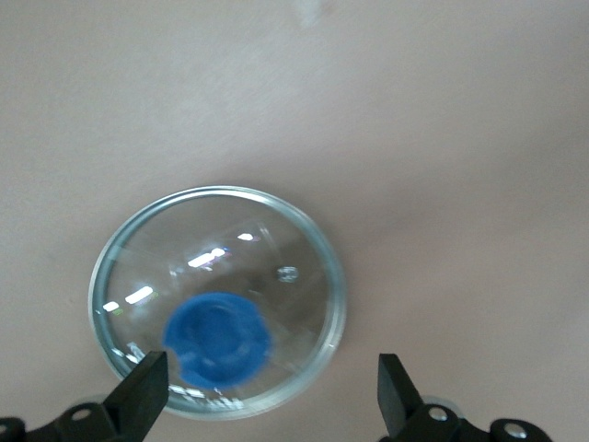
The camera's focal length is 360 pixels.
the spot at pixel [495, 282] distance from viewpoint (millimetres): 280
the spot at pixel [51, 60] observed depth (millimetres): 208
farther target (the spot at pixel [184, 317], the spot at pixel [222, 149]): spot at pixel [222, 149]
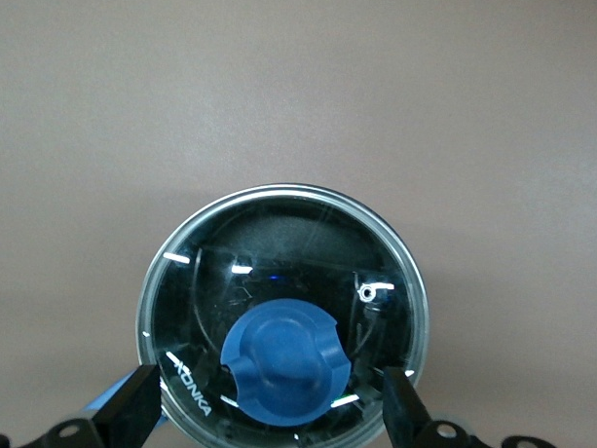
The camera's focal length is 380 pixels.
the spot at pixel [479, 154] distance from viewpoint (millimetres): 306
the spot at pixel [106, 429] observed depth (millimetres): 111
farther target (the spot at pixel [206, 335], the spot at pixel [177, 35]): spot at pixel [177, 35]
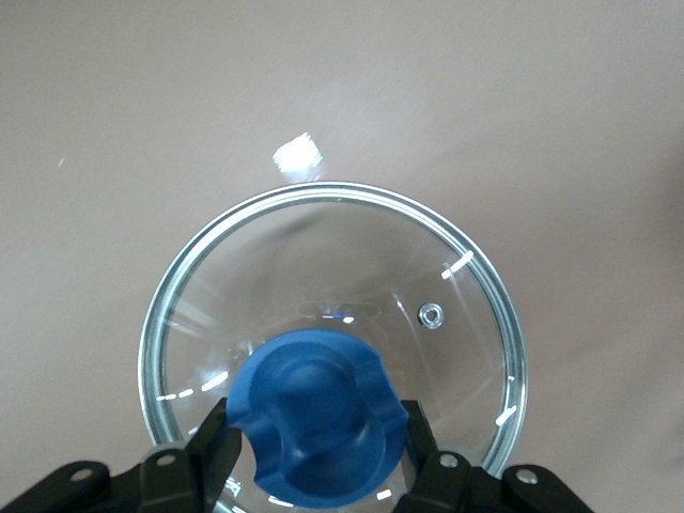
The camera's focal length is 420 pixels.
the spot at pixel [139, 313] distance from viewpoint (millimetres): 295
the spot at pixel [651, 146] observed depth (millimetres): 286
